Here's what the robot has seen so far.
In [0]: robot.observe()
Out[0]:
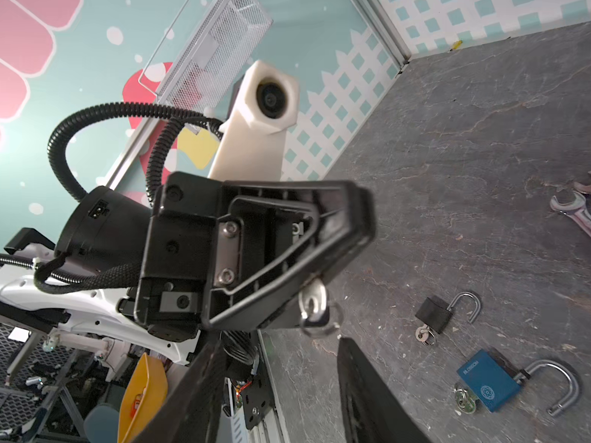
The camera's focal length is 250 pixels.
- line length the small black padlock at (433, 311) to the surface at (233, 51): 50.9 centimeters
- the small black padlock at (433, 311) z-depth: 32.2 centimeters
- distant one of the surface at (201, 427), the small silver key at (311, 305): The small silver key at (311, 305)
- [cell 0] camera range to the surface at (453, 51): 54.9 centimeters
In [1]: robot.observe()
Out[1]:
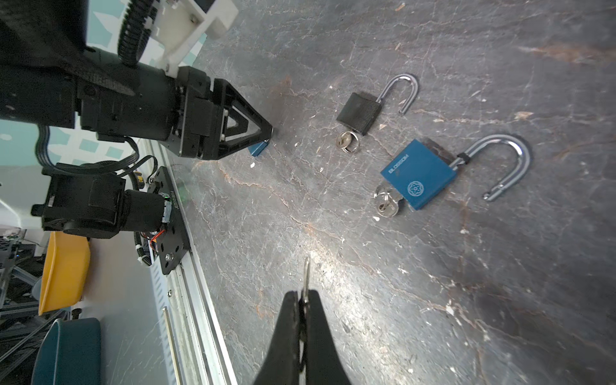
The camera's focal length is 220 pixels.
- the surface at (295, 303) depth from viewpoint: 8.3 centimeters
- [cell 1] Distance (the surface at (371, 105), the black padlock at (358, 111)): 1.2 centimeters
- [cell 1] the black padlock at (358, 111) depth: 19.5 centimeters
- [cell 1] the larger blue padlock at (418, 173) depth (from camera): 15.4 centimeters
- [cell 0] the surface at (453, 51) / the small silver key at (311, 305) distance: 67.2 centimeters
